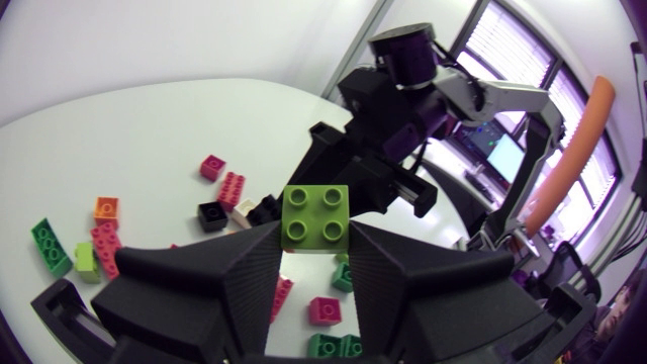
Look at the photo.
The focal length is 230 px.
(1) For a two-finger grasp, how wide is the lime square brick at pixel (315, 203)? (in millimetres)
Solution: 31
